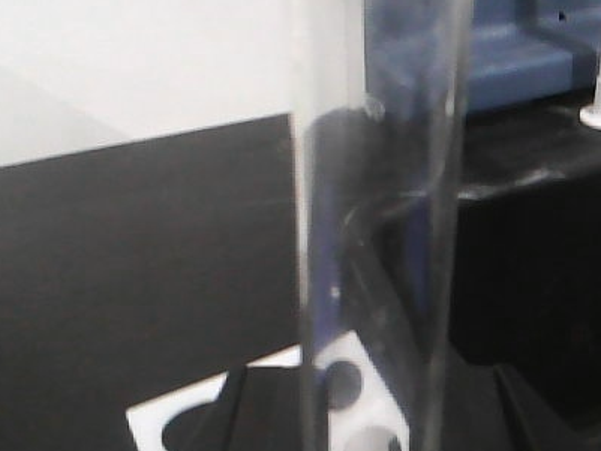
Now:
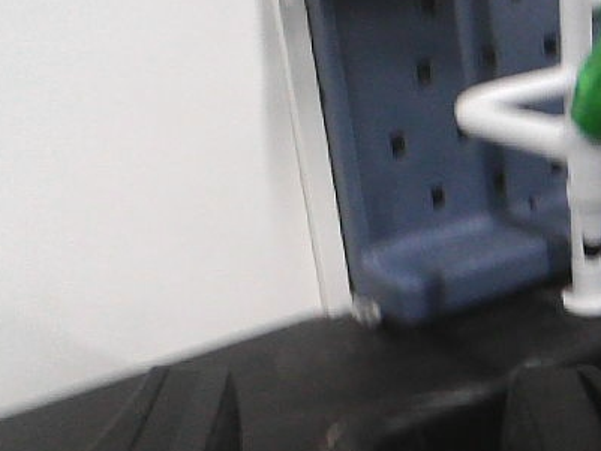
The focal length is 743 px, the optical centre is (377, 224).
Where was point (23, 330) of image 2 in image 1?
[13, 86]
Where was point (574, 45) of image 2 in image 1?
out of view
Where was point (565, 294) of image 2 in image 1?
[584, 109]
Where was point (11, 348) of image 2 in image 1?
[1, 103]
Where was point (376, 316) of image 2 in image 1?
[384, 115]
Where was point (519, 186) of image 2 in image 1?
out of view
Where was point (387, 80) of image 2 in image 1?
out of view
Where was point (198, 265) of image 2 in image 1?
[200, 40]
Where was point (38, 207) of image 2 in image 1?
out of view
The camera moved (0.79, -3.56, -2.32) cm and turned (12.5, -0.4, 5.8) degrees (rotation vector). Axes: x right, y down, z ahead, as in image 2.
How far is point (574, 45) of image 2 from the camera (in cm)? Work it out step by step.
Same point in image 1: out of view, so can't triangulate
Estimated depth ≈ 55.8 cm
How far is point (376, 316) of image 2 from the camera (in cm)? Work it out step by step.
Same point in image 1: (384, 115)
Lens distortion: small
Corrected for the turn = (384, 115) rotated by (-12.5, 0.4, -5.8) degrees = (386, 277)
Parallax in y = 277 - 316 = -39 px
Pixels from centre = 277 - 224 = 53 px
Depth = (focal length * move down - pixels from centre * move ahead) / parallax = (743 * (-3.56) - 53 * (-2.32)) / (-39) = (-2645.08 - (-122.96)) / (-39) = -2522.12 / (-39) = 64.7 cm
